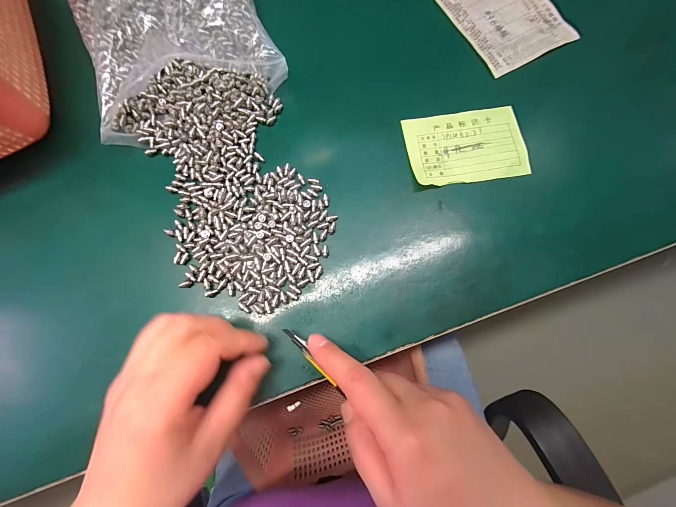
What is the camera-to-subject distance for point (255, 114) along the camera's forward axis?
0.255 m

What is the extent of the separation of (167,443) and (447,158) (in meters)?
0.269

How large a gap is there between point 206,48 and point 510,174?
11.43 inches

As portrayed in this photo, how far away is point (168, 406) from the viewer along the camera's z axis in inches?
5.68

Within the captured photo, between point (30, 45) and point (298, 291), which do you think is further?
point (30, 45)

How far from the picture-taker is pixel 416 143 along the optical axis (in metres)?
0.245

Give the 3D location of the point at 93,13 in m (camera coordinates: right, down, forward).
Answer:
(-0.221, -0.216, 0.259)

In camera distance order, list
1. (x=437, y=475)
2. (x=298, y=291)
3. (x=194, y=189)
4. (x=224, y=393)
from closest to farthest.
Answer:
(x=437, y=475)
(x=224, y=393)
(x=298, y=291)
(x=194, y=189)

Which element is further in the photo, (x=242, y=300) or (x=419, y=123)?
(x=419, y=123)

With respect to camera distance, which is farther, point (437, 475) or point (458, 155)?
point (458, 155)

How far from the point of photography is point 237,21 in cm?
26.4

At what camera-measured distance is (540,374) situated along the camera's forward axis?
4.233ft

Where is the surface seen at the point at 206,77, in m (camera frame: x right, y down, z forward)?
(-0.116, -0.154, 0.252)

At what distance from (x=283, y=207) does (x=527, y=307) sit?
1.505 meters

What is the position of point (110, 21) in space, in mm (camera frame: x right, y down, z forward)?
(-206, -211, 260)

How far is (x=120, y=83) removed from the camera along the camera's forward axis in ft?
0.809

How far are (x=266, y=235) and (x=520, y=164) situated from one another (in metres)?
0.217

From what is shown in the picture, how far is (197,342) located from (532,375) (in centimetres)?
160.2

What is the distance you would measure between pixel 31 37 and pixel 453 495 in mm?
472

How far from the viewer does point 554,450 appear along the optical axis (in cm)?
31.2

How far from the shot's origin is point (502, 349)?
147.5cm

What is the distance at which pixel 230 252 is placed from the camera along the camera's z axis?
8.95 inches

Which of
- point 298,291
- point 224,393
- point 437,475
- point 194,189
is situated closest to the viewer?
point 437,475
